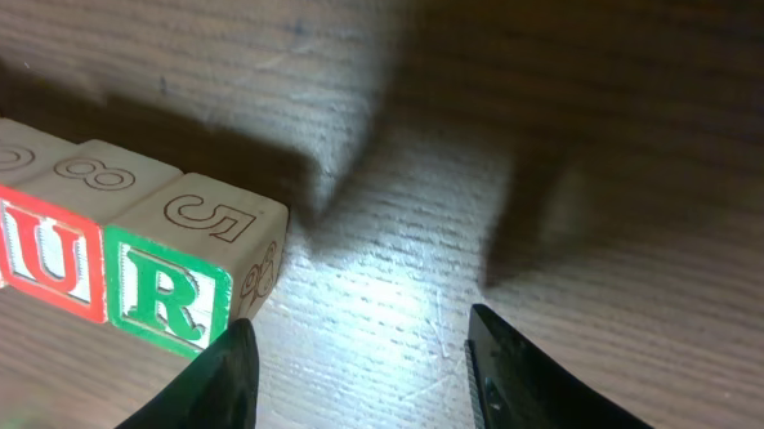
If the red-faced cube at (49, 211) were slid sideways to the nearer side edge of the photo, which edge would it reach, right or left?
Left
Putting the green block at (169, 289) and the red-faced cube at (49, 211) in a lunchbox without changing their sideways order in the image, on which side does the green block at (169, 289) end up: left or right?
Right
